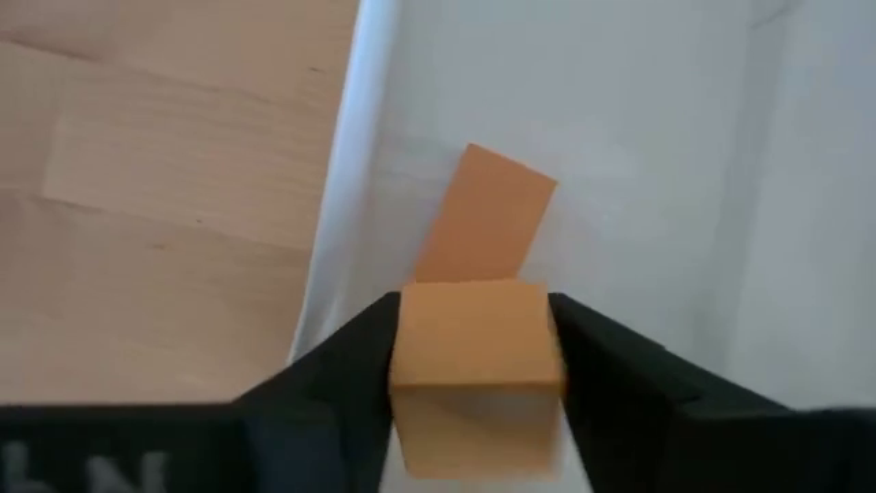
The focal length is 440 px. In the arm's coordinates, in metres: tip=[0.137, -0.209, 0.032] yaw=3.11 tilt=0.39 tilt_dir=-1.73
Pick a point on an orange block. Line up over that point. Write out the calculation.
Orange block: at (478, 359)
Where the gripper would land: (478, 321)
Error right in the picture ≈ -0.005 m
Error up in the picture ≈ -0.002 m
Picture right, in the arm's axes = (cos(yaw), sin(yaw)) = (cos(3.11), sin(3.11)) = (-1.000, 0.032)
Picture up, in the arm's axes = (-sin(yaw), cos(yaw)) = (-0.032, -1.000)
Move = error right × picture right + error up × picture up = -0.005 × (-1.000, 0.032) + (-0.002) × (-0.032, -1.000) = (0.005, 0.002) m
Target = tip + move = (0.137, -0.209) + (0.005, 0.002) = (0.142, -0.207) m
Length of the move = √(0.005² + 0.002²) = 0.005 m
Lined up already (within 0.02 m)? 0.005 < 0.02, so yes
